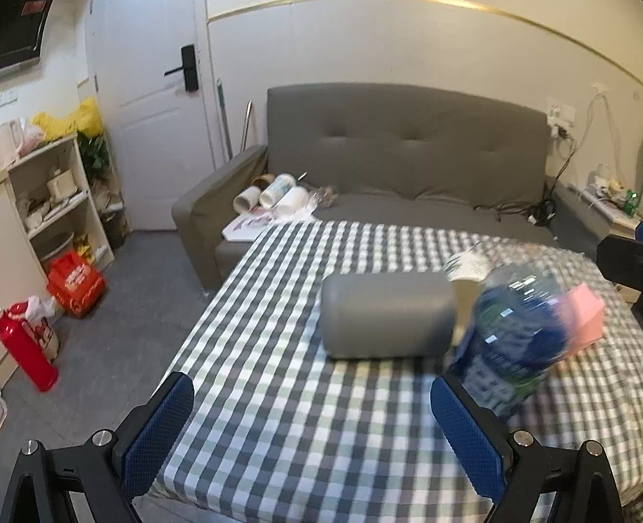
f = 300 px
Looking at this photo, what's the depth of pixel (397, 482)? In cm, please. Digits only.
14.8
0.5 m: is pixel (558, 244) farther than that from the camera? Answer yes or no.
Yes
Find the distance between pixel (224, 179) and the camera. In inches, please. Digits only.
37.6
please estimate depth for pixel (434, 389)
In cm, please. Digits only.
10.4
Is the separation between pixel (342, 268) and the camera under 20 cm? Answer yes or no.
No
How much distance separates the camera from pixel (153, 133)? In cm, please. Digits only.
135.0
